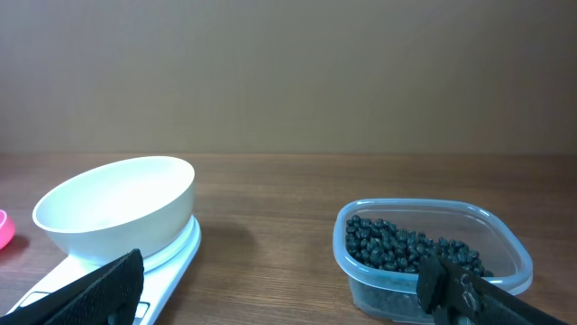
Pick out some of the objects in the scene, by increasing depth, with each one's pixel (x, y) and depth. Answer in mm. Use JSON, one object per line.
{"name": "clear plastic container", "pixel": [379, 293], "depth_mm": 252}
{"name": "black bean", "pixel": [375, 259], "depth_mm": 259}
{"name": "white kitchen scale", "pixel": [163, 269], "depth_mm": 319}
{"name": "white bowl", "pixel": [99, 215], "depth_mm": 375}

